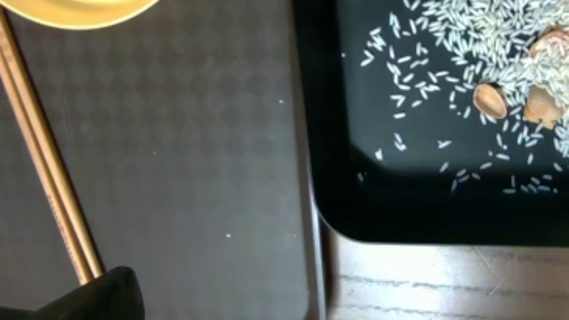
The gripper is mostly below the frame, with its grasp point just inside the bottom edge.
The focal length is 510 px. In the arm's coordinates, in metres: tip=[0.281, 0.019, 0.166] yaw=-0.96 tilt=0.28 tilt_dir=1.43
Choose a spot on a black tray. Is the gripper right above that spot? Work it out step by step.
Black tray: pixel (387, 202)
Where the gripper would land: (428, 118)
Error right in the picture ~ -0.020 m
Error up in the picture ~ -0.047 m
Picture right, in the arm's axes = (cos(yaw), sin(yaw)) = (cos(-0.96), sin(-0.96)) = (0.574, -0.819)
Picture up, in the arm's axes = (-sin(yaw), cos(yaw)) = (0.819, 0.574)
Move = error right * picture right + error up * picture up = -0.020 * (0.574, -0.819) + (-0.047) * (0.819, 0.574) = (-0.050, -0.011) m
New position = tip + move = (0.281, 0.019) + (-0.050, -0.011) = (0.231, 0.008) m
Length of the move = sqrt((-0.050)**2 + (-0.011)**2) = 0.051 m
Lined up (within 0.02 m)? 0.051 >= 0.02, so no
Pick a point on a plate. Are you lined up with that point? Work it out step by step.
Plate: pixel (92, 7)
Where the gripper would land: (428, 118)
Error right in the picture ~ -0.182 m
Error up in the picture ~ 0.055 m
Picture right, in the arm's axes = (cos(yaw), sin(yaw)) = (cos(-0.96), sin(-0.96)) = (0.574, -0.819)
Picture up, in the arm's axes = (-sin(yaw), cos(yaw)) = (0.819, 0.574)
Move = error right * picture right + error up * picture up = -0.182 * (0.574, -0.819) + 0.055 * (0.819, 0.574) = (-0.059, 0.181) m
New position = tip + move = (0.281, 0.019) + (-0.059, 0.181) = (0.222, 0.200) m
Length of the move = sqrt((-0.059)**2 + 0.181**2) = 0.190 m
Lined up (within 0.02 m)? 0.190 >= 0.02, so no
